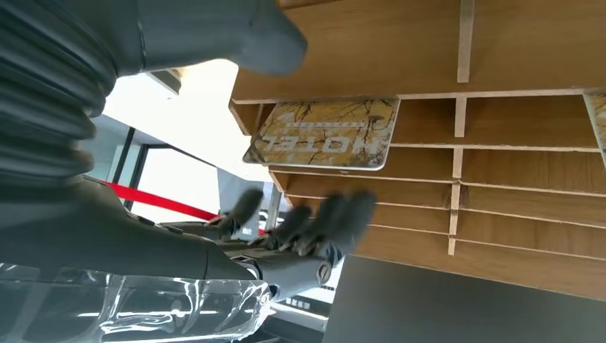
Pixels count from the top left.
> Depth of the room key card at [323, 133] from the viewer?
0.116 meters
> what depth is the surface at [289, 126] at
0.125 meters
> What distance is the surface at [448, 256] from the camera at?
0.194 meters
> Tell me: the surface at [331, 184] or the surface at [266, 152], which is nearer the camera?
the surface at [266, 152]
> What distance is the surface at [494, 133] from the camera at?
0.118 meters
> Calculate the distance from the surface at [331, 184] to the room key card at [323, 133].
0.076 meters
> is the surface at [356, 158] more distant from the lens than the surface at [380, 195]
no
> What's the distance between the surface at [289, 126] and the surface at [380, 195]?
0.076 meters
